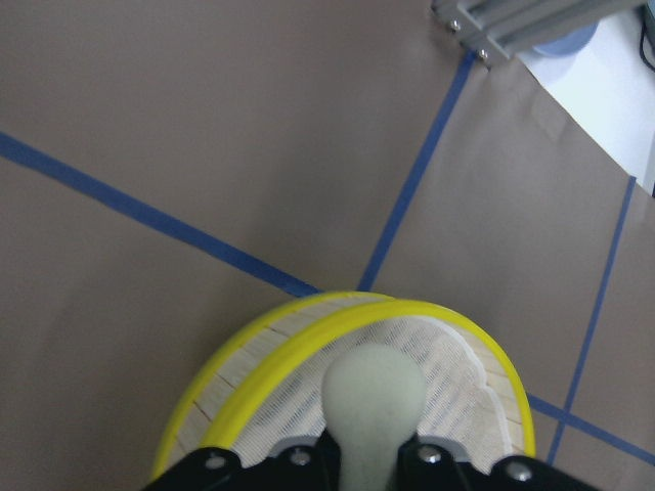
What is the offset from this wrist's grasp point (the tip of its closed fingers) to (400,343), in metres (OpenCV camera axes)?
(0.028, -0.001, 0.114)

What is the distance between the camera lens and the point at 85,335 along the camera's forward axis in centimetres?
22.9

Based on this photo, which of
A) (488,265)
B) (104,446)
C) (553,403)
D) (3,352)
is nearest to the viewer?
(3,352)

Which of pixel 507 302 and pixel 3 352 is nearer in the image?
pixel 3 352

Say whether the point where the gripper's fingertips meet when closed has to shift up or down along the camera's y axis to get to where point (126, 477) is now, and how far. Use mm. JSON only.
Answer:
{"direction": "down", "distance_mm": 59}

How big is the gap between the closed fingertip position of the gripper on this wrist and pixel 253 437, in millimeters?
94

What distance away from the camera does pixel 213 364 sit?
0.25 metres

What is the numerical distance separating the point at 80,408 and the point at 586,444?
417mm

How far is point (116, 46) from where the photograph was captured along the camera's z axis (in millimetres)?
234

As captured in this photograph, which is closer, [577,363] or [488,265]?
[488,265]

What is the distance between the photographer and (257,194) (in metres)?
0.27

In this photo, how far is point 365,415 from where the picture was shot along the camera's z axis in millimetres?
138

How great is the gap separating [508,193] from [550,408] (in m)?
0.19

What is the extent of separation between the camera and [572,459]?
416 mm

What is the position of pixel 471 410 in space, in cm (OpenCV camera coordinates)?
(8.8, 10.5, 30.0)

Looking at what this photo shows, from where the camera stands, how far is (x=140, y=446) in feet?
0.79

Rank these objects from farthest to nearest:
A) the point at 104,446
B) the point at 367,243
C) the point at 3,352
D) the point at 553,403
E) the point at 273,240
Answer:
the point at 553,403 > the point at 367,243 > the point at 273,240 > the point at 104,446 > the point at 3,352

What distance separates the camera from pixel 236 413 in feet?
0.66

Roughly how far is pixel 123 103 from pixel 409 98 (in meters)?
0.18

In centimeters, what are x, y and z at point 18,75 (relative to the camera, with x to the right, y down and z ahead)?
(-14.2, -7.7, 21.4)

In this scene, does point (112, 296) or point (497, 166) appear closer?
point (112, 296)

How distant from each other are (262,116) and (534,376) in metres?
0.30

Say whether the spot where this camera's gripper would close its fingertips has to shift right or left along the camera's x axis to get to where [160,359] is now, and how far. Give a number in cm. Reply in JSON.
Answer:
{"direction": "left", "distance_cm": 10.1}

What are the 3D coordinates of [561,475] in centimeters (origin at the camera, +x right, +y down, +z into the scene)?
(5.0, 5.1, 10.4)

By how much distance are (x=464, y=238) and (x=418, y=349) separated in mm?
106

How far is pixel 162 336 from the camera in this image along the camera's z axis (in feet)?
0.81

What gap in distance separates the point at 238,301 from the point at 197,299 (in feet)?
0.08
